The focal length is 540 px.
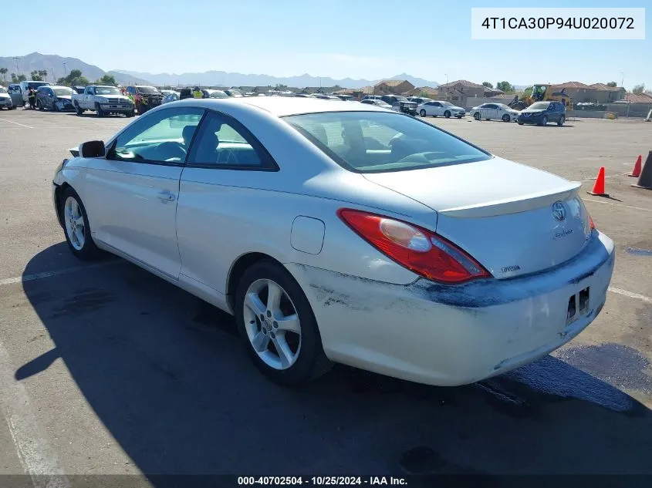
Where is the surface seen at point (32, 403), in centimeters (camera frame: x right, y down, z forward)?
(-163, 89, 300)

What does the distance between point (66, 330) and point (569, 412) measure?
10.9 ft

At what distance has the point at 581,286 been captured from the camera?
2.77m

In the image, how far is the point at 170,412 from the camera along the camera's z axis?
9.65 feet

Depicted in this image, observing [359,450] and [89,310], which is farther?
[89,310]

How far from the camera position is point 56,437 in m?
2.72

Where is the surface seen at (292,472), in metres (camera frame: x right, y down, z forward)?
(-0.16, 1.06, 2.51)

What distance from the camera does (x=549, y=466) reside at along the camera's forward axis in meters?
2.58

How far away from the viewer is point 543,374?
345cm

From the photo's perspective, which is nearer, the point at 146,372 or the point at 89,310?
the point at 146,372

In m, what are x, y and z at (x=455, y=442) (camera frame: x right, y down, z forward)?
(0.66, 1.00, 2.73)

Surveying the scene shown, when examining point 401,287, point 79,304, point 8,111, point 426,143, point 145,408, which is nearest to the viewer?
point 401,287

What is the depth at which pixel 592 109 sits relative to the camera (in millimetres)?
67688

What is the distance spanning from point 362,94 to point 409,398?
68.6m

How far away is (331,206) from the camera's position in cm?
271

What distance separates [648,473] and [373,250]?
1.67m

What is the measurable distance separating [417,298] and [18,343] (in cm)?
281

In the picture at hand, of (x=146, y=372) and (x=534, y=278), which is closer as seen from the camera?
(x=534, y=278)

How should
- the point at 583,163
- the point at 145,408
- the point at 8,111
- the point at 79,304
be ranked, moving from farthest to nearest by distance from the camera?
1. the point at 8,111
2. the point at 583,163
3. the point at 79,304
4. the point at 145,408

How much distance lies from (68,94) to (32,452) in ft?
130

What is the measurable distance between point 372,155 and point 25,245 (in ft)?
14.3

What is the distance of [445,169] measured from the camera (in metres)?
3.16

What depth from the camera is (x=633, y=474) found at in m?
2.53
